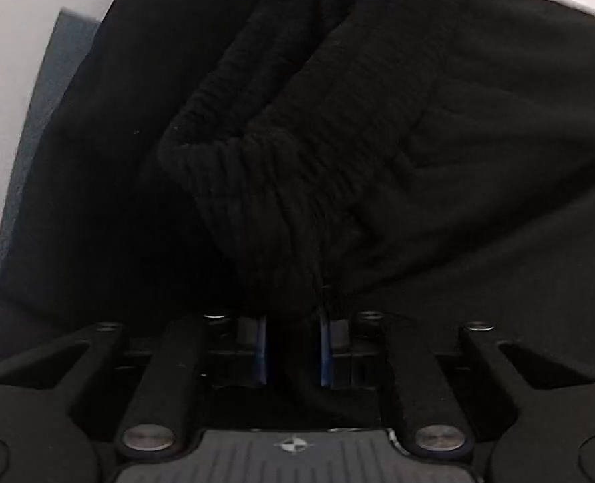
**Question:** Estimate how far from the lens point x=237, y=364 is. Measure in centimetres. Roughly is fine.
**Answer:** About 10 cm from the camera.

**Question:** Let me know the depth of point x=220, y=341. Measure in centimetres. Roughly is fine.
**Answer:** Roughly 10 cm.

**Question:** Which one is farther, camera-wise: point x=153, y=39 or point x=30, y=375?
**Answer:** Point x=153, y=39, I'd say.

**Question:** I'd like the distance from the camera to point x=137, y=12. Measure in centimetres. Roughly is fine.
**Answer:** Looks like 17 cm.

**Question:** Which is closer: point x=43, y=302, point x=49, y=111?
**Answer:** Pretty sure it's point x=43, y=302.

